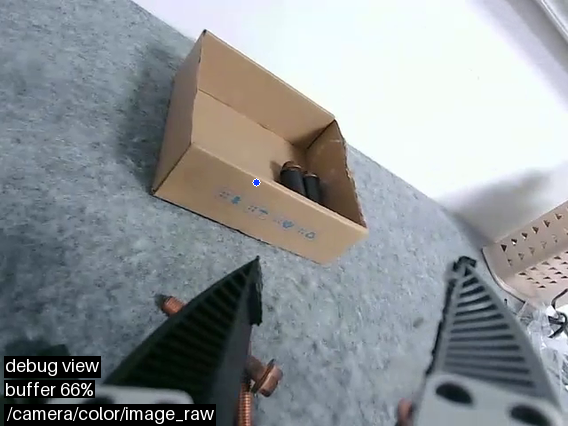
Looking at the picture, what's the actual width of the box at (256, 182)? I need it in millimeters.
162 mm
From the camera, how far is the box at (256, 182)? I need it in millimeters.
251 mm
